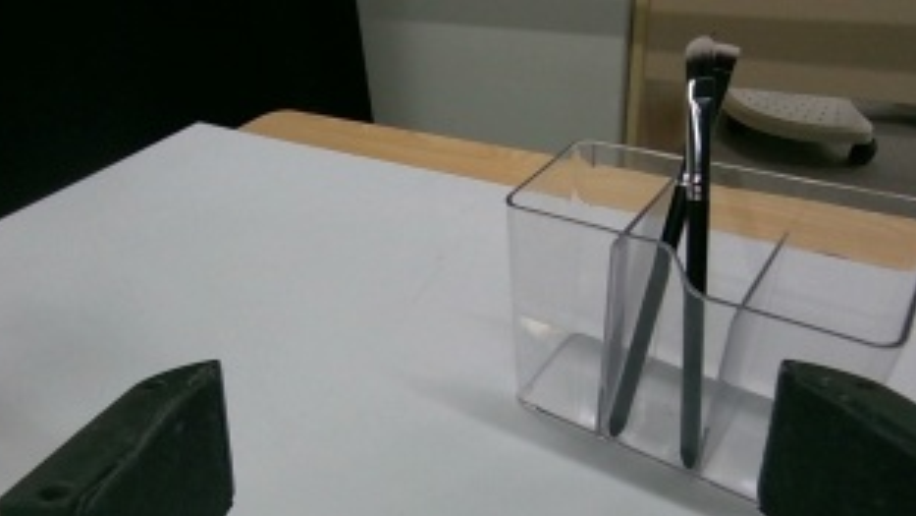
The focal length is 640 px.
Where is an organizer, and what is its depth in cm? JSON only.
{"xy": [823, 249], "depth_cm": 22.3}
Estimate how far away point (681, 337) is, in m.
0.213
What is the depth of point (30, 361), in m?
0.355
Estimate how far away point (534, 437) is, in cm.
27.5
